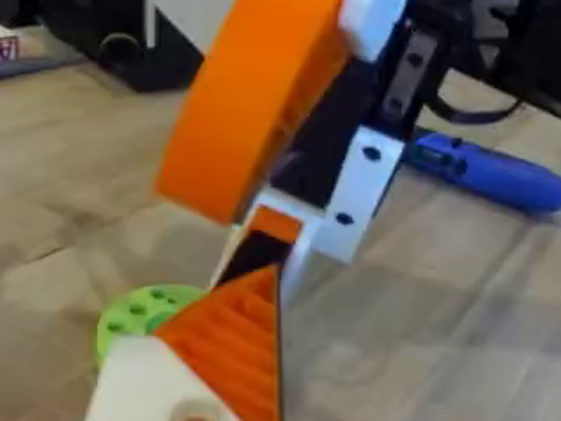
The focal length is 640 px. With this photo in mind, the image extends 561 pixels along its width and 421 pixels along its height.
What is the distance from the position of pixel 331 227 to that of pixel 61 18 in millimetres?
514

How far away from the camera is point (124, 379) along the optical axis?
0.376ft

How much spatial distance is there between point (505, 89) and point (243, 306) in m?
1.917

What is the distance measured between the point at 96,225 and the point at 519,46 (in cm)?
168.2

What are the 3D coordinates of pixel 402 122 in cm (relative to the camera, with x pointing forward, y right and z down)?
(23.8, 4.5, -3.2)

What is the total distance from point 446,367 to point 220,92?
32.6cm

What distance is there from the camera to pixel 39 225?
43.3cm

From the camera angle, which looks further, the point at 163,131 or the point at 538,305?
the point at 163,131

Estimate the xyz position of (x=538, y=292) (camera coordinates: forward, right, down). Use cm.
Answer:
(52.3, 21.0, 6.7)

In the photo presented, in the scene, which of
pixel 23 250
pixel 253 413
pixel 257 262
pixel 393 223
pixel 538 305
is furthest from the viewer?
pixel 393 223

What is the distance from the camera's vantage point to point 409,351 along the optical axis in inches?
16.67

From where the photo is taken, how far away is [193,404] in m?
0.110

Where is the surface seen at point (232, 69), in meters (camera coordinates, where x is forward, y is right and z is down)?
(0.146, -0.011, -0.031)

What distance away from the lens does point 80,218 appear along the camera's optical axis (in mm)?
452

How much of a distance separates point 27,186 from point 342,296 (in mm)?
240

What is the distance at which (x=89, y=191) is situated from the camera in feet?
1.580

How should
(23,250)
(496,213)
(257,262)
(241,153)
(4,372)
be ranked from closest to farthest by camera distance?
1. (241,153)
2. (257,262)
3. (4,372)
4. (23,250)
5. (496,213)

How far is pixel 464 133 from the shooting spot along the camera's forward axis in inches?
30.55

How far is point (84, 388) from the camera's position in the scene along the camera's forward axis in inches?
13.05

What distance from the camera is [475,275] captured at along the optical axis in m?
0.521

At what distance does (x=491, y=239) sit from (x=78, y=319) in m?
0.370

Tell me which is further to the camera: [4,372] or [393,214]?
[393,214]

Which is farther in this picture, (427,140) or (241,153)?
(427,140)
